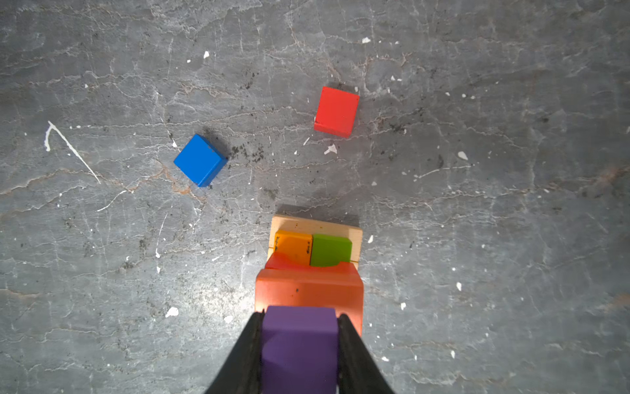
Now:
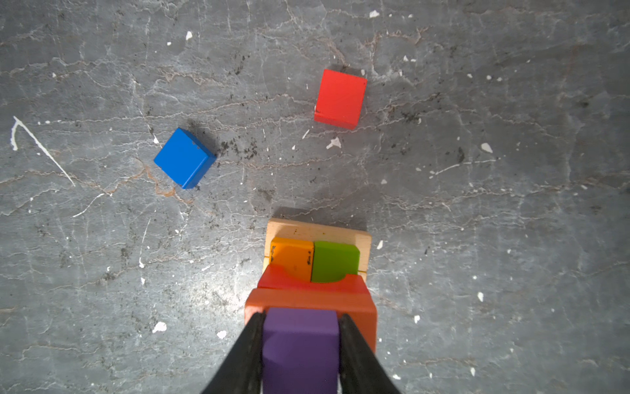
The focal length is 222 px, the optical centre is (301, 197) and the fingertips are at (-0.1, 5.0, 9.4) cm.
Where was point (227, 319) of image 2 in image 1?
[234, 305]
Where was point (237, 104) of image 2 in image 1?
[246, 114]
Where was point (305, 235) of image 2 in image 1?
[305, 228]
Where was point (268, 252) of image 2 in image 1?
[272, 243]
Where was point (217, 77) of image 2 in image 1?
[230, 91]
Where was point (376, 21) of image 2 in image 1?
[367, 46]
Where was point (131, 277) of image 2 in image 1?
[148, 266]
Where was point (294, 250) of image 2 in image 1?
[295, 240]
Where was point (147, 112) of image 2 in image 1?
[167, 119]
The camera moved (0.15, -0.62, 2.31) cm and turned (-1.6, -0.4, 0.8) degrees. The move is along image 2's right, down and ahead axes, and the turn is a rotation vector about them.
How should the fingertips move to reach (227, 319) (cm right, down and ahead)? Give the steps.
Same point in image 1: (234, 305)
Lens distortion: small
Corrected for the turn = (234, 305) rotated by (1.6, 0.4, -0.8) degrees = (238, 298)
Shift in y = 298 − 319 = -21 px
Pixels from centre = 298 − 197 = 101 px
Depth = (focal length × move down − pixels from centre × move ahead) / shift = (222 × (-0.62) − 101 × 2.31) / (-21) = (-137.64 − 233.31) / (-21) = -370.95 / (-21) = 17.7 cm
Right of the camera ≈ -5.9 cm
Down from the camera ≈ 9.1 cm
From the fingertips = (right, down, depth) − fingertips = (-5.9, 9.1, 17.7) − (-0.1, 5.0, 9.4) = (-5.8, 4.1, 8.3) cm
Is that point where the fingertips would close? no
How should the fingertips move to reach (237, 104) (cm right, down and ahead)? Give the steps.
Same point in image 1: (246, 114)
Lens distortion: small
Corrected for the turn = (246, 114) rotated by (1.6, 0.4, -0.8) degrees = (246, 108)
Shift in x = 246 − 237 = 9 px, too small to triangulate
Depth ≈ 16.8 cm
Right of the camera ≈ -4.9 cm
Down from the camera ≈ -6.6 cm
From the fingertips = (right, down, depth) − fingertips = (-4.9, -6.6, 16.8) − (-0.1, 5.0, 9.4) = (-4.8, -11.6, 7.4) cm
Is that point where the fingertips would close? no
